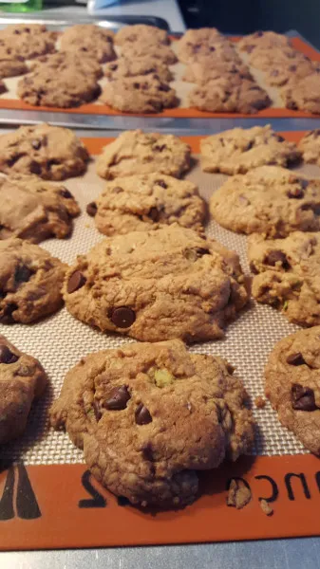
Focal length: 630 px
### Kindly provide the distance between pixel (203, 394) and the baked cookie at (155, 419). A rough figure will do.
2 centimetres

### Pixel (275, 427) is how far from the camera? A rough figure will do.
24 centimetres

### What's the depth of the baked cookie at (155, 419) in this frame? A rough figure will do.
22 centimetres

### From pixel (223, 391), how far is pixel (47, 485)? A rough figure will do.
7 centimetres

